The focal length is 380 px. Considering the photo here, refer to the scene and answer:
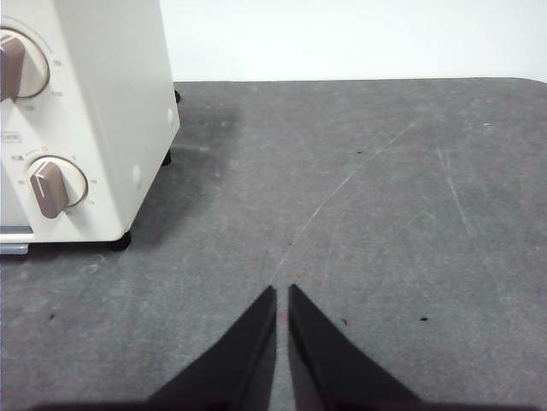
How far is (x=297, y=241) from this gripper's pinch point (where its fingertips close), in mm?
197

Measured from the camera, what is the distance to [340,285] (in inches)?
10.95

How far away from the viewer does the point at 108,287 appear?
278 millimetres

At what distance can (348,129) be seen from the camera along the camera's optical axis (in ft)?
1.653

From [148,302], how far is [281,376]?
107mm

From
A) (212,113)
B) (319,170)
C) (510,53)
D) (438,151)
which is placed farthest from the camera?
(510,53)

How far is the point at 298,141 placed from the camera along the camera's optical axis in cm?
47.5

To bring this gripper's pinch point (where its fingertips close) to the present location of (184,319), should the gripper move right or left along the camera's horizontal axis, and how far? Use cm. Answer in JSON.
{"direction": "left", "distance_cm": 6.4}

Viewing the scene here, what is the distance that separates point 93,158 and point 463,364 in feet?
0.836

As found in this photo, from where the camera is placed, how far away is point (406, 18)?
2.020ft

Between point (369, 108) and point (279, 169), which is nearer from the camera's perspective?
point (279, 169)

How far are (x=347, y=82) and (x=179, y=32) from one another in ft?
0.953

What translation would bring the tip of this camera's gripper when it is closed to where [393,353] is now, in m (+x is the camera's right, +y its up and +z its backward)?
(0.067, -0.060, -0.110)

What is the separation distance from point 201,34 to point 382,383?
25.66 inches

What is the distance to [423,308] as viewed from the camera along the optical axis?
0.260 meters

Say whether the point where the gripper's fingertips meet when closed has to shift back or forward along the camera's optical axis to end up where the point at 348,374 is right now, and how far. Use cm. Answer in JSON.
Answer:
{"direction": "back", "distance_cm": 5.1}

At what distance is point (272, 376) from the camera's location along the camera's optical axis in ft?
0.349

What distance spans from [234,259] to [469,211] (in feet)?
0.713

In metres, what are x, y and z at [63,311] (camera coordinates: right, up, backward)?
(-0.146, -0.072, -0.261)

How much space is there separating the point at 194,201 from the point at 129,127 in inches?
4.08

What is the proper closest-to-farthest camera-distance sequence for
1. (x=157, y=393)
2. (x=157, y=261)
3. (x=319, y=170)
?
(x=157, y=393), (x=157, y=261), (x=319, y=170)

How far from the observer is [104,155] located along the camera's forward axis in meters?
0.245

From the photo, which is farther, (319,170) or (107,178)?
(319,170)

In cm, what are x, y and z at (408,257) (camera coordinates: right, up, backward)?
(10.1, -4.1, -30.2)

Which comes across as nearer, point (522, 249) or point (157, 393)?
point (157, 393)

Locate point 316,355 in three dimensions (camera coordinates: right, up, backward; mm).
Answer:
(7, -31, -79)

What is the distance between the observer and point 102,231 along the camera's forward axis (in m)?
0.273
